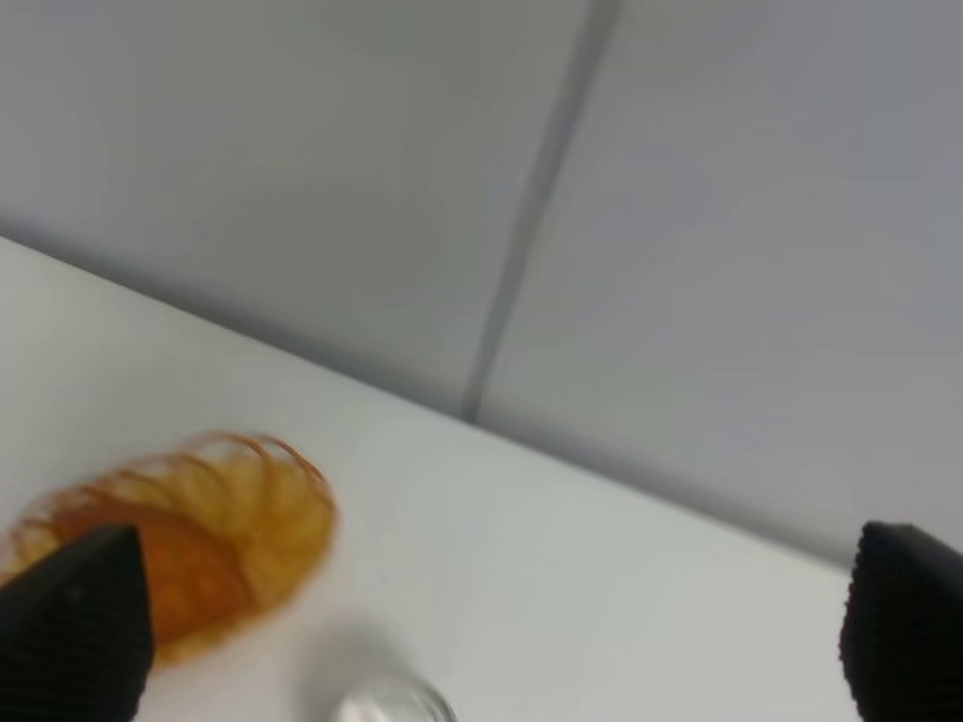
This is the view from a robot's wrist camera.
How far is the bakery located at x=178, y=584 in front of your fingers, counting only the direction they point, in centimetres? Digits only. 31.2
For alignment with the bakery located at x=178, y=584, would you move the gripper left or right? left
